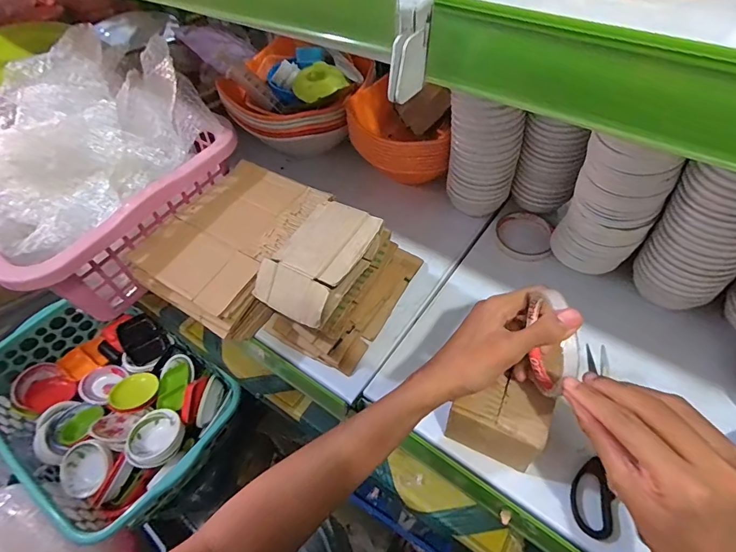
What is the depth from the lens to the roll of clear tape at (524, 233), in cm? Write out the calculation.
Opposite edges: (495, 229), (553, 229)
Actual size across the line of sight ≈ 8.2 cm
Size in the image = 553 - 495 = 58 px
Focal length ≈ 410 px
Distance = focal length · actual size / size in the image = 410 · 8.2 / 58 = 58.0 cm
